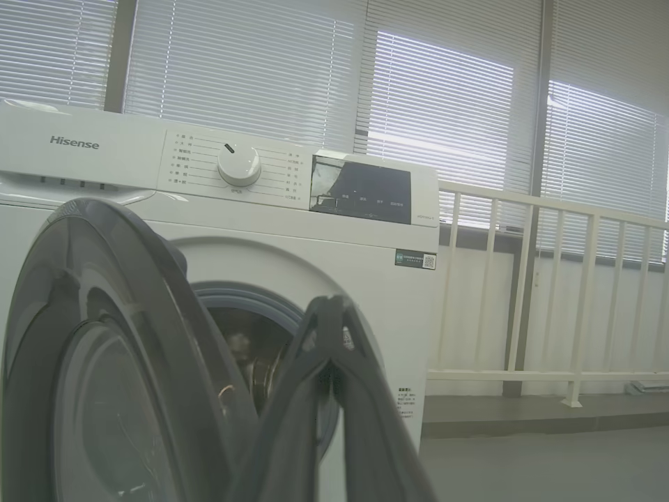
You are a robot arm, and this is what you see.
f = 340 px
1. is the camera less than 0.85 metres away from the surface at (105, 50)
No.
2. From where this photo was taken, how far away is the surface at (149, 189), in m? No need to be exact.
About 0.44 metres.
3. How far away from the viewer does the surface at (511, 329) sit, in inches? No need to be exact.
About 61 inches.
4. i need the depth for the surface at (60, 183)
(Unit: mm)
About 420 millimetres.
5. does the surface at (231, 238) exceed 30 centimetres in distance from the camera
Yes.
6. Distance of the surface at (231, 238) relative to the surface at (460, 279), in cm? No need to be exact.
About 134 centimetres.
